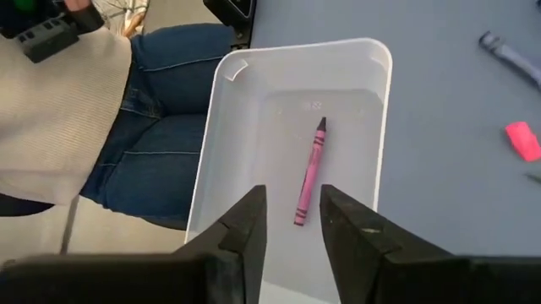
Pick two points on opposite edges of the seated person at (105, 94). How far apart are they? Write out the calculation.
Real span ≈ 29.2 cm
Edges: (88, 198), (116, 35)
Span in pixels = sqrt((116 - 88)^2 + (198 - 35)^2) = 165 px
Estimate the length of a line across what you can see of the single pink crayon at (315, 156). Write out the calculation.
Real span ≈ 8.9 cm
Edges: (298, 225), (325, 118)
Span in pixels = sqrt((325 - 298)^2 + (225 - 118)^2) = 110 px
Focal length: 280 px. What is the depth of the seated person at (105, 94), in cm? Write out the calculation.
Distance from the camera = focal length * real span / span in pixels = 280 * 29.2 / 165 = 49.6 cm
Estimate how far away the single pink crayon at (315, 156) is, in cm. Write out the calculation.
Distance from the camera = focal length * real span / span in pixels = 280 * 8.9 / 110 = 22.7 cm
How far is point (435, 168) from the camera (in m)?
0.192
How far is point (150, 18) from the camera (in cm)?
136.2
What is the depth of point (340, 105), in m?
0.227
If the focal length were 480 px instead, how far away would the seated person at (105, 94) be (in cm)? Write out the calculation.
Distance from the camera = focal length * real span / span in pixels = 480 * 29.2 / 165 = 84.9 cm
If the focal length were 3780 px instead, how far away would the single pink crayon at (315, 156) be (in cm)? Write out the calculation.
Distance from the camera = focal length * real span / span in pixels = 3780 * 8.9 / 110 = 305.8 cm
